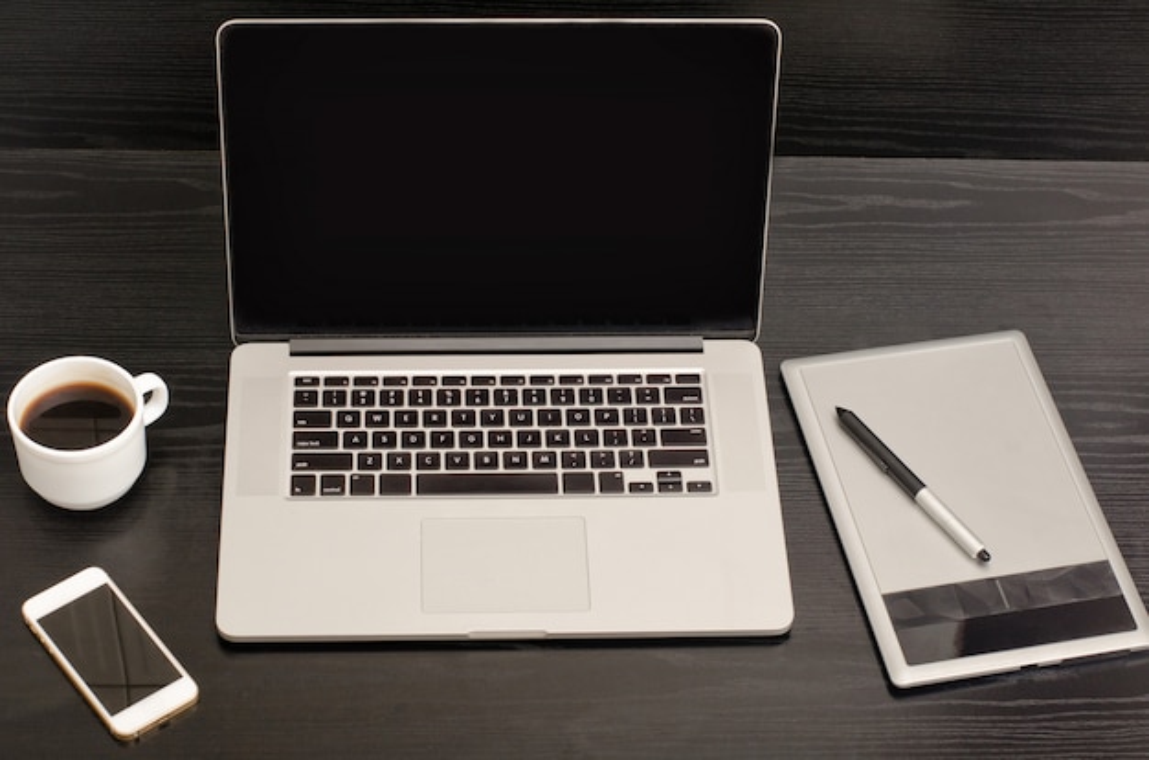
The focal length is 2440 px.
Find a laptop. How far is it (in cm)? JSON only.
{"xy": [498, 329], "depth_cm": 163.5}
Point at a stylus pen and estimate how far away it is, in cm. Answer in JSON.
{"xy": [913, 485], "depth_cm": 158.8}
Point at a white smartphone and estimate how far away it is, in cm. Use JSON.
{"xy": [111, 652], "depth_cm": 149.5}
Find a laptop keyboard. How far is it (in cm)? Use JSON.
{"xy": [498, 434], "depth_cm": 158.9}
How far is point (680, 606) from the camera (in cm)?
152.4
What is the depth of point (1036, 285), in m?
1.749
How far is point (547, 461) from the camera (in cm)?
157.9
